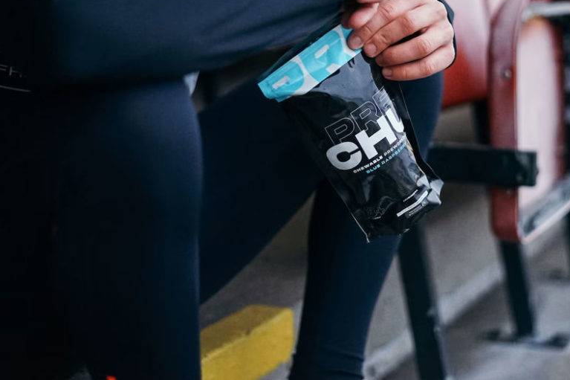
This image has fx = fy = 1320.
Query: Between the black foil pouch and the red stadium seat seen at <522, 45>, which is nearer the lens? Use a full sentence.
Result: Of the black foil pouch and the red stadium seat seen at <522, 45>, the one nearer the lens is the black foil pouch.
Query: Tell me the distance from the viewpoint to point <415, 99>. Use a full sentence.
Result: Point <415, 99> sits 1.344 m from the camera.
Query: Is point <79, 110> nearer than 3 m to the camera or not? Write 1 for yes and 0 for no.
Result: 1
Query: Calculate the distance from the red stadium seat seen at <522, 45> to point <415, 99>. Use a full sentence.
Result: Measured in 3D, the distance from the red stadium seat seen at <522, 45> to point <415, 99> is 0.500 m.
